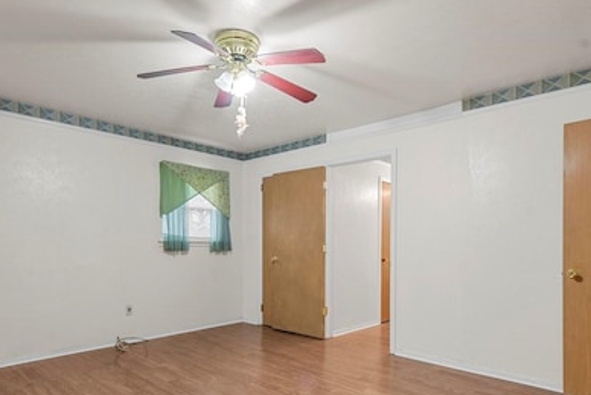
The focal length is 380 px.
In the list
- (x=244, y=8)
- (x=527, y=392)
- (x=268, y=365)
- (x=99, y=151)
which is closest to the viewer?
(x=244, y=8)

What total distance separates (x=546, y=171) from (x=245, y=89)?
2.41 m

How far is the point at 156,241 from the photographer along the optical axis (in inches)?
175

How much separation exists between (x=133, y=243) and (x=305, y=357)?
2.31 metres

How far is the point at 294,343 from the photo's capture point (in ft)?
13.8

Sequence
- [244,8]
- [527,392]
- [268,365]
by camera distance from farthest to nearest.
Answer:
[268,365], [527,392], [244,8]

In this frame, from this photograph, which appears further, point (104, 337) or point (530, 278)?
point (104, 337)

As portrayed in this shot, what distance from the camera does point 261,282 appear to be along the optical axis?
5.18 meters

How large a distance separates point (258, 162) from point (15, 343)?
3510 millimetres

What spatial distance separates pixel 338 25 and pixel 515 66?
1.48 metres

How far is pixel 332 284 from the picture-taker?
14.8ft

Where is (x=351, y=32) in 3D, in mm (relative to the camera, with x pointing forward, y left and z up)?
(2465, -321, 969)

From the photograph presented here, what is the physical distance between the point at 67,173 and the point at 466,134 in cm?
386

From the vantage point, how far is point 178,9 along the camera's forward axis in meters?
2.17

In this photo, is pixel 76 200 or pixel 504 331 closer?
pixel 504 331

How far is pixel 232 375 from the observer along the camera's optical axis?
10.2 feet

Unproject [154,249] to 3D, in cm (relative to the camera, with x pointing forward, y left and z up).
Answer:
(441, 170, -64)

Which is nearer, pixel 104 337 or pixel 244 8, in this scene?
pixel 244 8

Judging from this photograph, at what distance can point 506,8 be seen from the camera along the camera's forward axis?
2287 millimetres

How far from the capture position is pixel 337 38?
2532mm

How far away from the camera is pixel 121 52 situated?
262cm

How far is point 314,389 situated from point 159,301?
7.83 ft

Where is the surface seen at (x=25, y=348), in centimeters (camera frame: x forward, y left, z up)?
(331, 257, -143)
